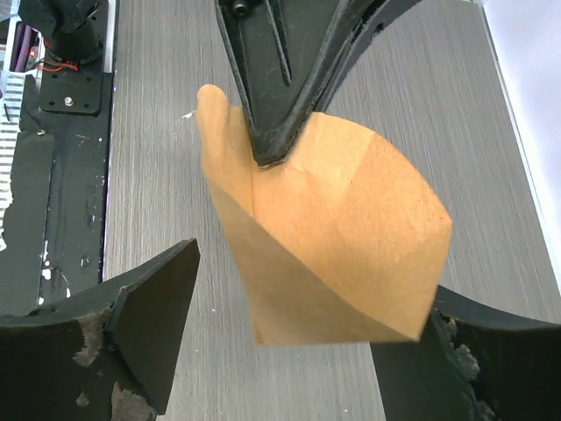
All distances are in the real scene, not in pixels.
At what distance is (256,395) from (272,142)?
1.184ft

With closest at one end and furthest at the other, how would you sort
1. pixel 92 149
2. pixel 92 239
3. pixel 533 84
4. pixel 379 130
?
pixel 92 239 < pixel 92 149 < pixel 379 130 < pixel 533 84

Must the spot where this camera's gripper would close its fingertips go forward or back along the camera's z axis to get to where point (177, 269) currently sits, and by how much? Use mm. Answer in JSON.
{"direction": "back", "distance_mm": 25}

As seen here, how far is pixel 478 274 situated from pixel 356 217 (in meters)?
0.52

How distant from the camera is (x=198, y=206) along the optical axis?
0.45 metres

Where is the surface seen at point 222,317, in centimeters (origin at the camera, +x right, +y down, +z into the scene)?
(-7.4, 13.3, 42.3)

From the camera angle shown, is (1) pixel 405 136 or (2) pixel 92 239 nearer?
(2) pixel 92 239

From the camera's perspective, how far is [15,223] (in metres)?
0.39

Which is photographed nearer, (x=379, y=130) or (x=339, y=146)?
(x=339, y=146)

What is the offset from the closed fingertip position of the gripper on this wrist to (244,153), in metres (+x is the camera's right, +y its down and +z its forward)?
(-0.014, -0.043, 0.003)

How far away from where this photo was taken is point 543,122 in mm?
628

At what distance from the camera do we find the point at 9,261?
37.9cm

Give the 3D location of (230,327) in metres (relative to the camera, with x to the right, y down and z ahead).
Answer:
(-0.063, 0.145, 0.422)

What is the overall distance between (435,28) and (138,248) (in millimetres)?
679

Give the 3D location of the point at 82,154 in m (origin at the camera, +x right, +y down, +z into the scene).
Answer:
(-0.253, -0.070, 0.432)

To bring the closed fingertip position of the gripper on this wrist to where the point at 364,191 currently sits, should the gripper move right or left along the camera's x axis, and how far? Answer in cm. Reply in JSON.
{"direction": "right", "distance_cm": 3.1}

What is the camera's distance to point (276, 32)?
14.9 centimetres

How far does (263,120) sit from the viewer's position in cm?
15.3

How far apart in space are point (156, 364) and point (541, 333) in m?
0.10

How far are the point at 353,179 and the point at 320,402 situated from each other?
0.39m

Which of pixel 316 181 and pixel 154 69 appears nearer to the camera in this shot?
pixel 316 181

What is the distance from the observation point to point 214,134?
0.458 ft

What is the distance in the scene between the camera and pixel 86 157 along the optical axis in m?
0.43

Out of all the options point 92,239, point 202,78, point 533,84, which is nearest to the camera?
point 92,239

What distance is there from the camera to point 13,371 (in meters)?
0.05

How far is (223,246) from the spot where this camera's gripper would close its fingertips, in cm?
30.8

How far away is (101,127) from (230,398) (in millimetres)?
378
